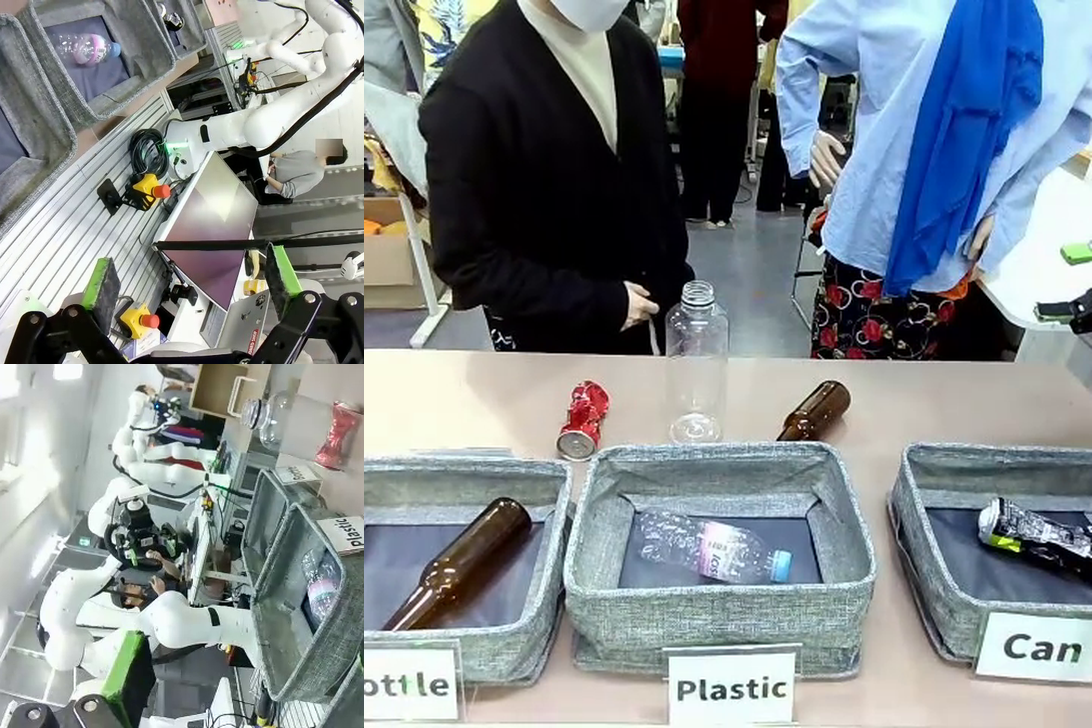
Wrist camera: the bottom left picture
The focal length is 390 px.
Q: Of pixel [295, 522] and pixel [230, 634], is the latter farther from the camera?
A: yep
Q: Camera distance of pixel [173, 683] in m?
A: From the lens, pixel [173, 683] is about 4.27 metres away.
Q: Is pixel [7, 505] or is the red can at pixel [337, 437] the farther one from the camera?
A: Between pixel [7, 505] and the red can at pixel [337, 437], the one lying at greater depth is pixel [7, 505].
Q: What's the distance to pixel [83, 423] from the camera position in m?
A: Pixel [83, 423] lies at roughly 5.34 metres from the camera.
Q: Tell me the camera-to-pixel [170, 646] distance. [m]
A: Pixel [170, 646] is at a depth of 1.03 metres.
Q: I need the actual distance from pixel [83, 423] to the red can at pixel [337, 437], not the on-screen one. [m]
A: Taking depth into account, pixel [83, 423] and the red can at pixel [337, 437] are 5.23 metres apart.
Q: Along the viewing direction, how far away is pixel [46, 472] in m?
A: Relative to the camera, pixel [46, 472] sits at a depth of 4.33 metres.
